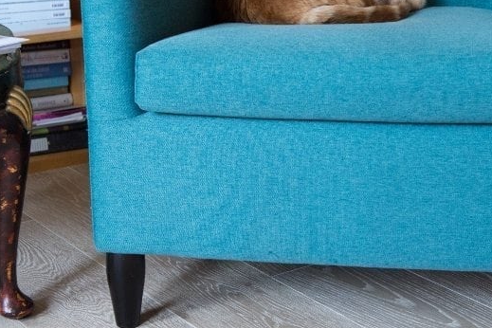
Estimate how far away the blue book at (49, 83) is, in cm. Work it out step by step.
Edge pixels: (23, 84), (69, 81)
Real size ≈ 12.1 cm
Size in the image = √((69 - 23)² + (84 - 81)²) = 46 px
Focal length ≈ 940 px
Depth = focal length · real size / size in the image = 940 · 12.1 / 46 = 247.3 cm
